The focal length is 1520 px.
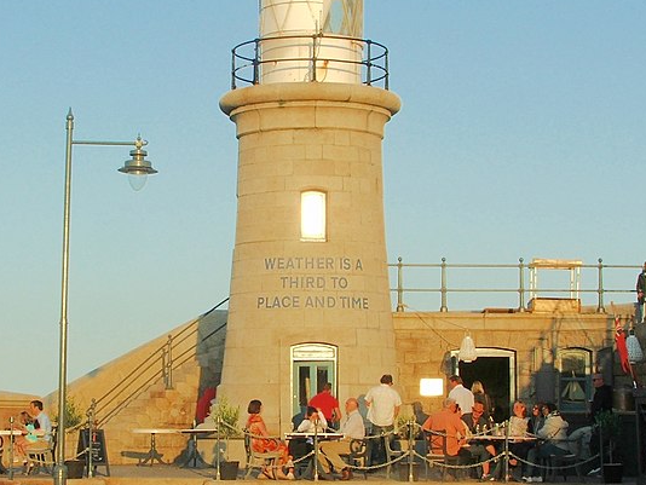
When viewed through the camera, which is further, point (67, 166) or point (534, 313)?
point (534, 313)

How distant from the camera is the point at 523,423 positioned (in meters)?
21.7

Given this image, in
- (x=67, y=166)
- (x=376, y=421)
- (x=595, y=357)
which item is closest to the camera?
(x=67, y=166)

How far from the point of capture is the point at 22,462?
2253 centimetres

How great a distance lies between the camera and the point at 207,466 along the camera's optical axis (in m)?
24.4

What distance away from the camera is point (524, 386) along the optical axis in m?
27.7

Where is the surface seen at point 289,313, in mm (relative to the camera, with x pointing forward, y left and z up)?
(25201, 551, -1182)

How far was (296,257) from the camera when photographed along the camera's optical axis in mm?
25330

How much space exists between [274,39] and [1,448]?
8.06 metres

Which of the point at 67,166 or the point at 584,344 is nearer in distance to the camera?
the point at 67,166

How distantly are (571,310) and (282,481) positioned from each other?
378 inches

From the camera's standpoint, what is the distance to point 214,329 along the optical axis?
29.0m

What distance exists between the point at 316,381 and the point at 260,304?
159 cm

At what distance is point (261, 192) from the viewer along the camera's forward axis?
25.6m

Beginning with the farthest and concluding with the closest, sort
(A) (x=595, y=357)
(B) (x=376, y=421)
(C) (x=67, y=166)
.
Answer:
(A) (x=595, y=357), (B) (x=376, y=421), (C) (x=67, y=166)

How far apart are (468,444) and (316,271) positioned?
4807 millimetres

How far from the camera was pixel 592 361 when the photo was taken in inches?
1089

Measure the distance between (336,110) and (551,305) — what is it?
19.7 feet

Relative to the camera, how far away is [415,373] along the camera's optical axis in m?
27.5

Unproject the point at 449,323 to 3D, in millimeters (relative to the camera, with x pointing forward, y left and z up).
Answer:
(27695, -2302, -1475)

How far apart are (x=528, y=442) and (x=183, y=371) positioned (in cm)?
845

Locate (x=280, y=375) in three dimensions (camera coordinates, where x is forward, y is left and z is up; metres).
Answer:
(25.14, 0.71, -2.20)
